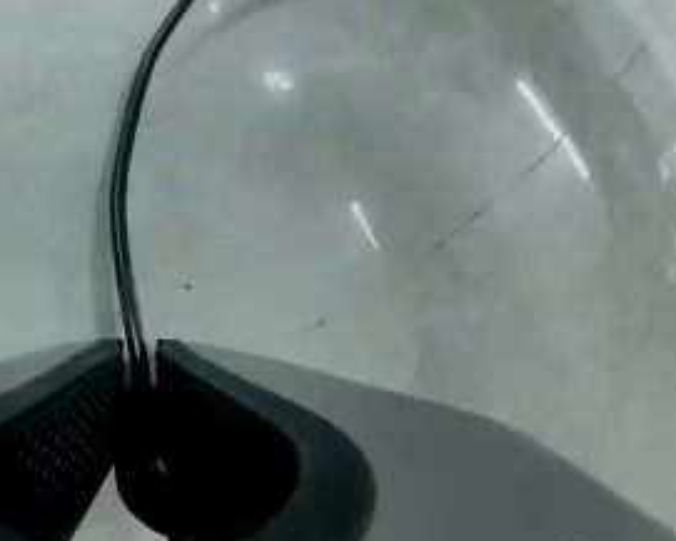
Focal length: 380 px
camera-to-grey floor near (x=480, y=188) distance = 19.8 cm.
the grey floor near (x=480, y=188) distance from point (x=380, y=100) = 6.3 cm.
closer: point (x=278, y=415) or point (x=111, y=173) = Point (x=278, y=415).
nearer of point (x=143, y=258) and point (x=382, y=290) = Point (x=143, y=258).
depth order point (x=380, y=100) vs point (x=78, y=185) - farther = Point (x=380, y=100).
